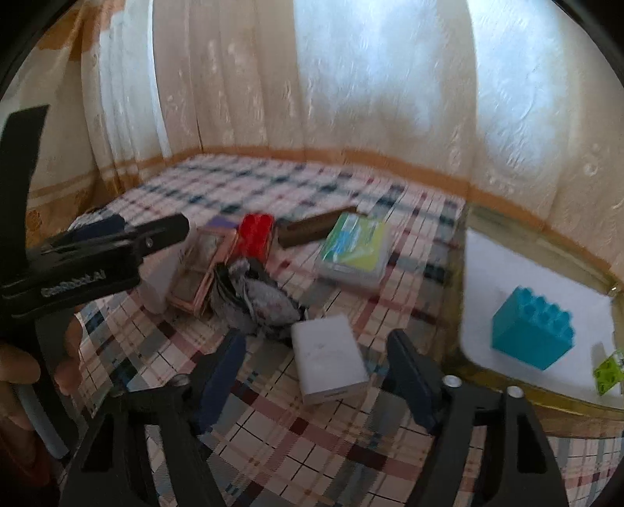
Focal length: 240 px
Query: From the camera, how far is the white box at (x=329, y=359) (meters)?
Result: ~0.12 m.
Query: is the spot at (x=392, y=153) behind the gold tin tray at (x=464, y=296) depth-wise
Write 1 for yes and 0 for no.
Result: 1
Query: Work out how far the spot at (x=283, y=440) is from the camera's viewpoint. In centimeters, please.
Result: ~11 cm.
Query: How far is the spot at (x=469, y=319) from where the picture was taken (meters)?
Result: ~0.15 m.
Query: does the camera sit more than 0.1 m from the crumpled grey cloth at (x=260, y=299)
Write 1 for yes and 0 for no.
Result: 1
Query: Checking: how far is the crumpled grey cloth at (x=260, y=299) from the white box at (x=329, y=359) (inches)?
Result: ~2 in.
